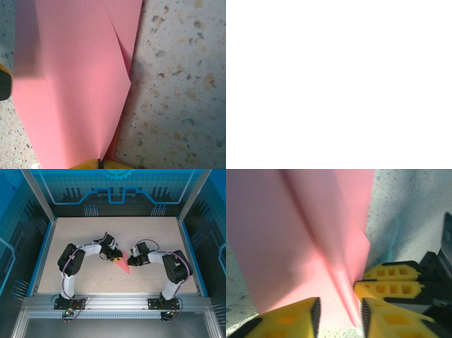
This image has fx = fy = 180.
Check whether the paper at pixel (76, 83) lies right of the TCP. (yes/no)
no

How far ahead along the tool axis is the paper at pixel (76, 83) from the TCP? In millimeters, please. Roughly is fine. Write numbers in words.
twenty-two millimetres

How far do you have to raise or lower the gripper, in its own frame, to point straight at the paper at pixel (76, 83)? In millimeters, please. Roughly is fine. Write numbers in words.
forty millimetres up

